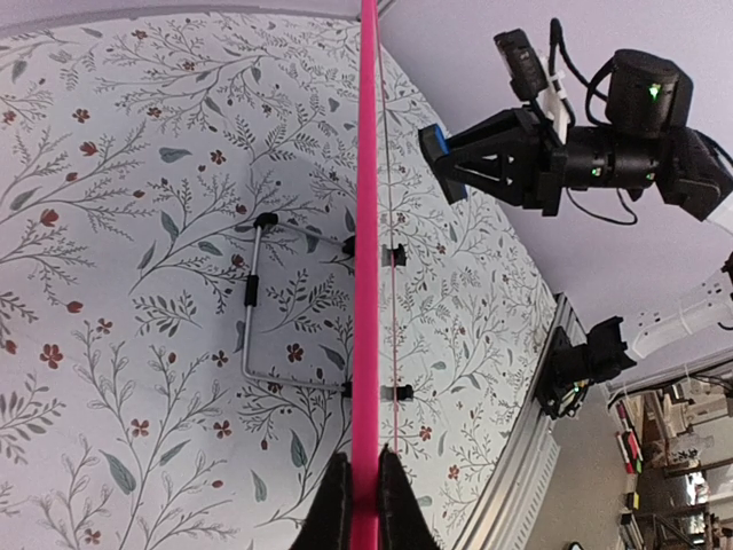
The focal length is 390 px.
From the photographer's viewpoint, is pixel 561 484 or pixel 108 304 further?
pixel 561 484

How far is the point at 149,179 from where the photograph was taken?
0.974 ft

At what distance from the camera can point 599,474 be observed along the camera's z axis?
1.991 ft

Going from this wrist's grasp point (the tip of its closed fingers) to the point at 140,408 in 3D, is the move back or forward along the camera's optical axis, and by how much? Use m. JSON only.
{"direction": "forward", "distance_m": 0.135}

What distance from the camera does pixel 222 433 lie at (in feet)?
0.853

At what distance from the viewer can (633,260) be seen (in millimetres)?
655

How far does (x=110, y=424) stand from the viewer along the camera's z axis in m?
0.211

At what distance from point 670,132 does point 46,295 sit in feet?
1.655

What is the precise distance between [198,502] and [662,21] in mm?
879

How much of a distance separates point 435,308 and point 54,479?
42.3cm

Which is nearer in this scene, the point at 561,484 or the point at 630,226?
the point at 561,484

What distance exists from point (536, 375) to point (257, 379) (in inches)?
18.14

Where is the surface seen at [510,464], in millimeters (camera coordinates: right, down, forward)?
(195, 257, 448)

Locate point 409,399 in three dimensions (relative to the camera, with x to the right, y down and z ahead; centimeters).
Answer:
(4.8, 13.3, 38.6)

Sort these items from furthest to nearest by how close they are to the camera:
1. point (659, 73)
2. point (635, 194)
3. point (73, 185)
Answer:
1. point (635, 194)
2. point (73, 185)
3. point (659, 73)

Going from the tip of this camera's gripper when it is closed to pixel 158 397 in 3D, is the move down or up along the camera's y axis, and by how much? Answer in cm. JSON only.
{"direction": "down", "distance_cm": 3.8}

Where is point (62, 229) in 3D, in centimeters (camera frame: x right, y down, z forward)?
(-22.7, -3.0, 23.4)

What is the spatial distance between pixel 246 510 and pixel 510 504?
13.77 inches

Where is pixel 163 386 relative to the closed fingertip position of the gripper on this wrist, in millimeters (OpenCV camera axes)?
(-143, 32, 152)

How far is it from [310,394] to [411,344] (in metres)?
0.141

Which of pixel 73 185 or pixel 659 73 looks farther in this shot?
pixel 73 185

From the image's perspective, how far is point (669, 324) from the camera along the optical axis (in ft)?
1.419

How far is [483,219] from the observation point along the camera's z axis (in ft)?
2.123

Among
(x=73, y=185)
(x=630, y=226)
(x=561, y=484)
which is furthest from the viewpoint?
(x=630, y=226)

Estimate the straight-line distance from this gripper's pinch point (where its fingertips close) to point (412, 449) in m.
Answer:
0.302

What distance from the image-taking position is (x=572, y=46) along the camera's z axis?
549 millimetres

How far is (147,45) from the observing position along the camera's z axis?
0.341 meters
